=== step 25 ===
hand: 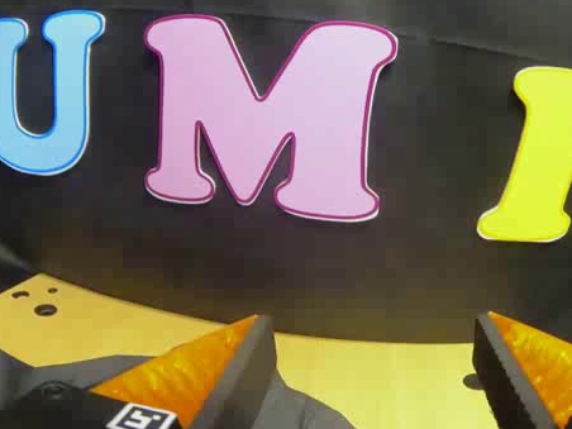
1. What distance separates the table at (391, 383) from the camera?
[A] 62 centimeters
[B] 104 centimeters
[A]
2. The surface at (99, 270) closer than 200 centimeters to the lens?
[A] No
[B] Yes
[B]
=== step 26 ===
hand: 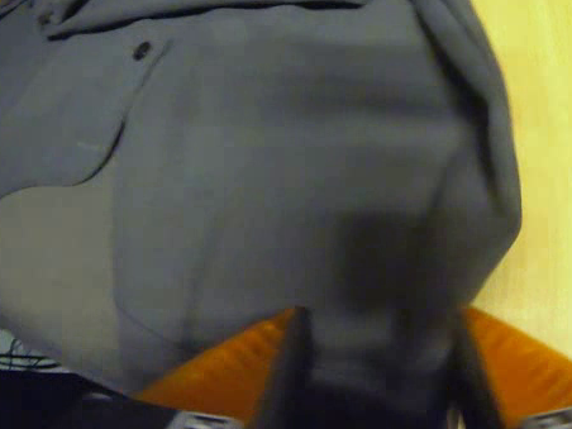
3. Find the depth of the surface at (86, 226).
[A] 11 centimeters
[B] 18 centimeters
[B]
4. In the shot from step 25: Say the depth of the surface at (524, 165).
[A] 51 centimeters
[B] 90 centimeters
[A]
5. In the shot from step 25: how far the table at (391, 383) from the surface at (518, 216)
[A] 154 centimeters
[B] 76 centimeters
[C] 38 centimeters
[C]
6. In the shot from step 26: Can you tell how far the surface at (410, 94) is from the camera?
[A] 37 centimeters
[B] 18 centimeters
[B]
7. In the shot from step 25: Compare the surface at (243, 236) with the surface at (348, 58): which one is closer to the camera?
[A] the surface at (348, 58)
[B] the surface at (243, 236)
[A]
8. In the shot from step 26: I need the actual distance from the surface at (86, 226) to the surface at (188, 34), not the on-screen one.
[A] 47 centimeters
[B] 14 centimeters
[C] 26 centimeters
[B]
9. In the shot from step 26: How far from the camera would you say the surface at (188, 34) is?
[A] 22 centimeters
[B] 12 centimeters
[A]
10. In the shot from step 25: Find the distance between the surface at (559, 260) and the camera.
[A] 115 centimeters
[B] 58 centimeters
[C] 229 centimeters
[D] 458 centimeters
[B]
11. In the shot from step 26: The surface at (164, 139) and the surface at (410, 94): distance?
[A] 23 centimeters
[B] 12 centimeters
[B]
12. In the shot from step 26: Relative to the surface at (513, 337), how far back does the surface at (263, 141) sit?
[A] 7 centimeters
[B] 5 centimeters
[A]
